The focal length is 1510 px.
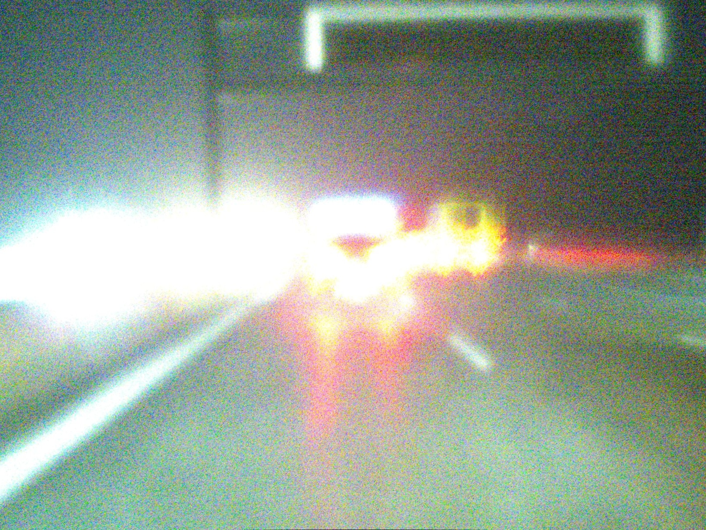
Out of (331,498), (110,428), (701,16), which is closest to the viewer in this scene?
(331,498)

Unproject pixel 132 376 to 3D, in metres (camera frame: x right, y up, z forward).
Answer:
(-2.33, -1.17, 16.00)

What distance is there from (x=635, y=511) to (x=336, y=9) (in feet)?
153

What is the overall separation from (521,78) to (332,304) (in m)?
26.2

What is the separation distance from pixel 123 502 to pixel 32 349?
7.02 metres

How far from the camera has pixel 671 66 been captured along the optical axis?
2130 inches

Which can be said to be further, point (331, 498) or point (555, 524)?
point (331, 498)

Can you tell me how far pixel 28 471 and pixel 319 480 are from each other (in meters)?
1.91

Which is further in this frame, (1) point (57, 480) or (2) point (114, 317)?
(2) point (114, 317)

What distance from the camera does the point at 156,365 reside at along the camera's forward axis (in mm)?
17554

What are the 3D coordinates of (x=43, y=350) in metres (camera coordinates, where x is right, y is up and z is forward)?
(-3.22, -0.88, 15.75)

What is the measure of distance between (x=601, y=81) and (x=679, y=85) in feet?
9.14

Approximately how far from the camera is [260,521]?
811 centimetres

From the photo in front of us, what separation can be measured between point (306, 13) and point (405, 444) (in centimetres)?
4413

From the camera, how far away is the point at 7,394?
1347 cm

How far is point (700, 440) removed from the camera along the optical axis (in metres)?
11.7

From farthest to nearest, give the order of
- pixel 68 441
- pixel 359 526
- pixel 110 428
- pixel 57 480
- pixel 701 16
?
pixel 701 16, pixel 110 428, pixel 68 441, pixel 57 480, pixel 359 526

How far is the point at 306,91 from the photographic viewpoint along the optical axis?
5433 centimetres

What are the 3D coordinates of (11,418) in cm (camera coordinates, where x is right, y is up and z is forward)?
(-285, -127, 1263)

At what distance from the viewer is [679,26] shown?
177 ft

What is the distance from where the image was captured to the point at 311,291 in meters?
30.2

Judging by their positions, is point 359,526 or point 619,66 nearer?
point 359,526

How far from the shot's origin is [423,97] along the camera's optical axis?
5444cm
